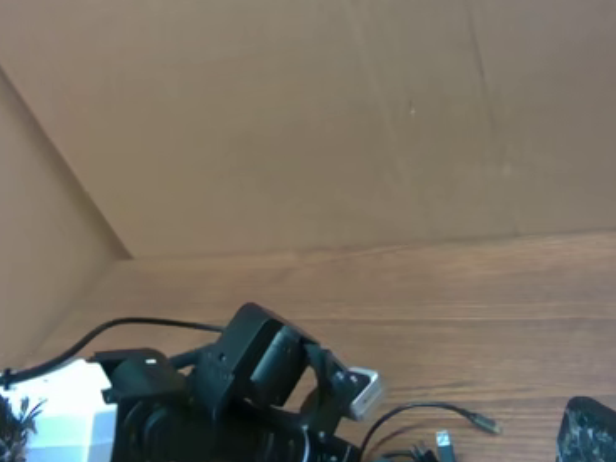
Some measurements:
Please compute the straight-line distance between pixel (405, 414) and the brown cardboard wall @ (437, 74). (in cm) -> 41.1 cm
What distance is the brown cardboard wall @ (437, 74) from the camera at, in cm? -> 68.1 cm
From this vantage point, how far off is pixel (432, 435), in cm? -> 59.4 cm
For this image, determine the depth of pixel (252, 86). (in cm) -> 79.5 cm
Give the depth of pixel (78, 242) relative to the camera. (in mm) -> 1160 mm
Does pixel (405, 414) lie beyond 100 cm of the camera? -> No
